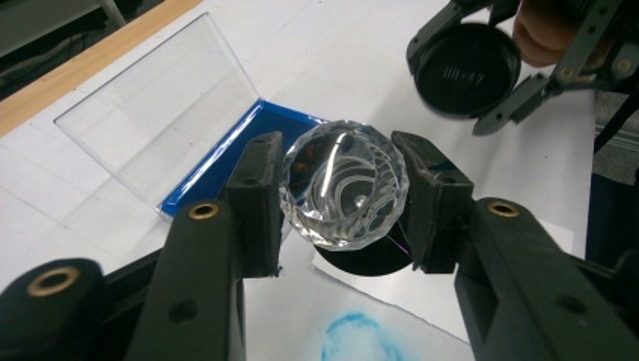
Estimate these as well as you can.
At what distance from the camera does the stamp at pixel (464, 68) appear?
0.173 meters.
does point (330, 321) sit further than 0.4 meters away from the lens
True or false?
False.
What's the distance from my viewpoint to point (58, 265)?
0.060 meters.
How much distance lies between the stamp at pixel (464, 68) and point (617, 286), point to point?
0.137 meters.
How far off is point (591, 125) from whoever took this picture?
0.280 meters.
